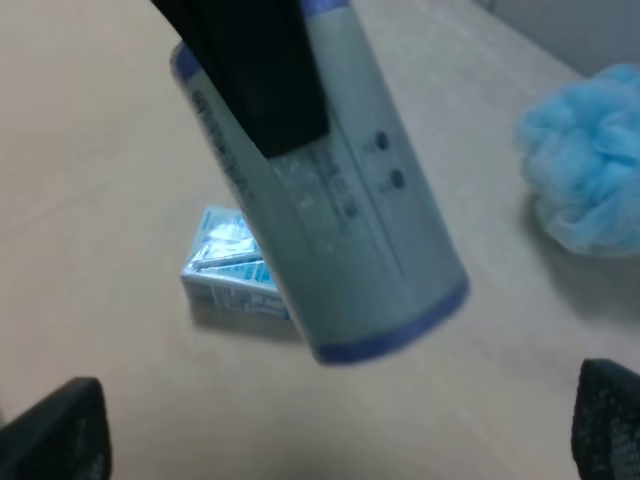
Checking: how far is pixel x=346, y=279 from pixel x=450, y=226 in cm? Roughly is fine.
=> 34 centimetres
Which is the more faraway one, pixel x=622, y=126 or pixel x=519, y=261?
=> Pixel x=519, y=261
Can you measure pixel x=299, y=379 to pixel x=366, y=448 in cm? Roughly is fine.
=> 7 centimetres
